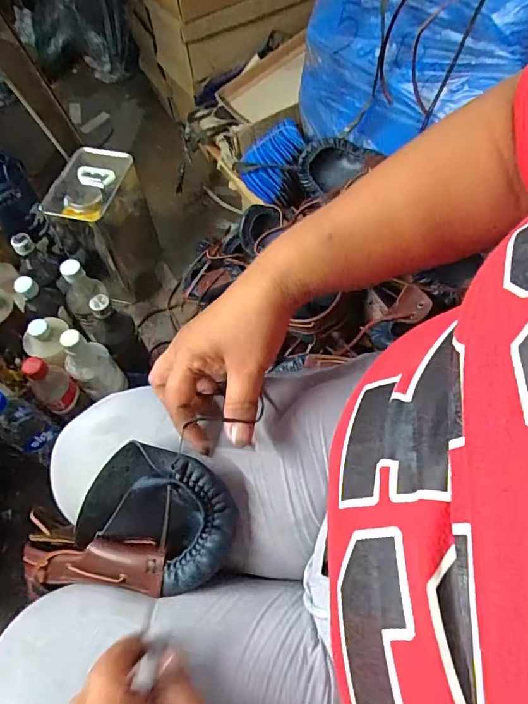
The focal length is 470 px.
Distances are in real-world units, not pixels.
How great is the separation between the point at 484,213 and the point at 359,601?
23.6 centimetres

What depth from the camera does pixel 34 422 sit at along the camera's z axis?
702 mm

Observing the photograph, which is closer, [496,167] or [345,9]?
[496,167]

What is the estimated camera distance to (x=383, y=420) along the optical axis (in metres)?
0.238

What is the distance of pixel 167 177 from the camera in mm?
1071

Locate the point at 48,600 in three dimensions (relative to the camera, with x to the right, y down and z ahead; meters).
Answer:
(-0.158, 0.182, 0.348)

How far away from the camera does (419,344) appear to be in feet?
0.903

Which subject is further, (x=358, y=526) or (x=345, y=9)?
(x=345, y=9)

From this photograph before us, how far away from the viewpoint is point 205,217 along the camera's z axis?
40.52 inches

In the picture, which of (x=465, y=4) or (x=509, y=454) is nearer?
(x=509, y=454)

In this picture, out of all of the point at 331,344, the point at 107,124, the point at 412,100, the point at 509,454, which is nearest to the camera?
the point at 509,454

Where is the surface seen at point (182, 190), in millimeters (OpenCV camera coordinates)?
(-184, -365, 1071)

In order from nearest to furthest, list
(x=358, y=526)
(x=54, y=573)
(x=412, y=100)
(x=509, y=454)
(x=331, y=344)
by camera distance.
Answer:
(x=509, y=454) < (x=358, y=526) < (x=54, y=573) < (x=412, y=100) < (x=331, y=344)

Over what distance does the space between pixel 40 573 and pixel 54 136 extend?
786 mm

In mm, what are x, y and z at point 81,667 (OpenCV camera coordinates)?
(-112, 193, 290)

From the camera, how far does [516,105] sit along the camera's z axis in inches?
10.87

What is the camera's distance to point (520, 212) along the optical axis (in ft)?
0.975

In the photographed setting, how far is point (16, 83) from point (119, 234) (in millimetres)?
304

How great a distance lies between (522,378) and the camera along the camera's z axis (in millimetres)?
154

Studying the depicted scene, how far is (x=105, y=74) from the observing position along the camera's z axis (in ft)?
4.124

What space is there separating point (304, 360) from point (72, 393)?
362mm

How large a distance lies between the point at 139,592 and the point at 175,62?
3.067 ft

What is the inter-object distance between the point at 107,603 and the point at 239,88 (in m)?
0.912
